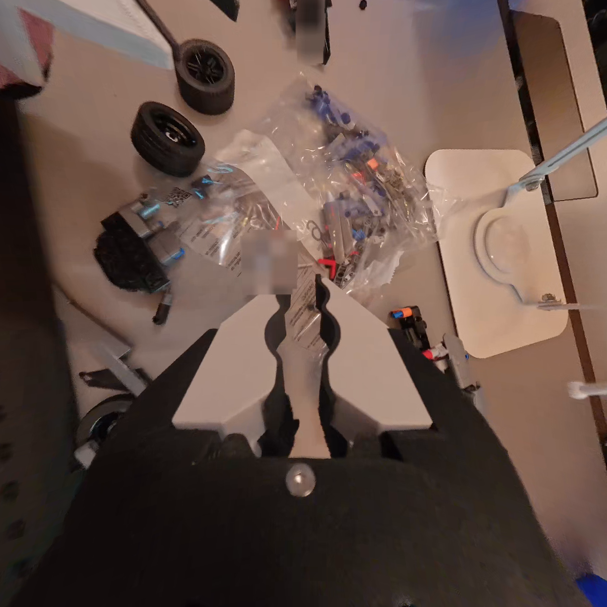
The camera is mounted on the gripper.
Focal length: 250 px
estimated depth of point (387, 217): 24.6 centimeters.
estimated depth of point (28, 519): 14.4 centimeters.
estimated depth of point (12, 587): 14.0 centimeters.
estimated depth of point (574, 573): 28.0 centimeters.
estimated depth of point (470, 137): 29.0 centimeters.
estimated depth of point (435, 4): 29.2 centimeters.
